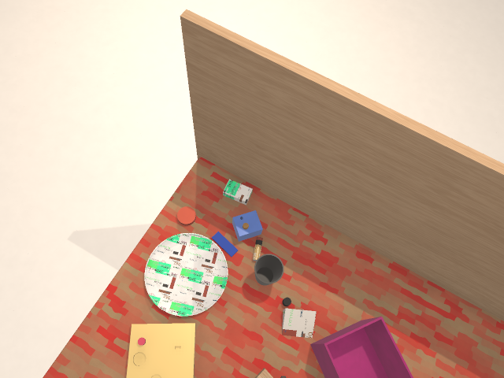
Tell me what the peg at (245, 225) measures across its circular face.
0.016 m
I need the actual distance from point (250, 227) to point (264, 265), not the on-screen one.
0.109 m
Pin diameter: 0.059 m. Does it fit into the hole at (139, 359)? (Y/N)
N
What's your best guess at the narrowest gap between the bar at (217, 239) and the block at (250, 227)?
0.019 m
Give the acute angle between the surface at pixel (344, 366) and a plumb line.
90°
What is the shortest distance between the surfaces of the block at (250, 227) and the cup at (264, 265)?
0.081 m
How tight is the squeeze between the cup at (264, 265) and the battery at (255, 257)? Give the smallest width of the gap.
0.014 m
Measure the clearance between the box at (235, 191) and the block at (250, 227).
0.039 m
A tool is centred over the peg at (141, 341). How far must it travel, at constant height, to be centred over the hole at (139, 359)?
0.039 m
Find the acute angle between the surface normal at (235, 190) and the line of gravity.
0°
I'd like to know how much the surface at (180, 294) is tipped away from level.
0°
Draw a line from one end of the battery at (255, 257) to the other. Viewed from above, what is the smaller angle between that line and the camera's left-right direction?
80°
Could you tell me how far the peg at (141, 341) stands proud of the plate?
0.009 m
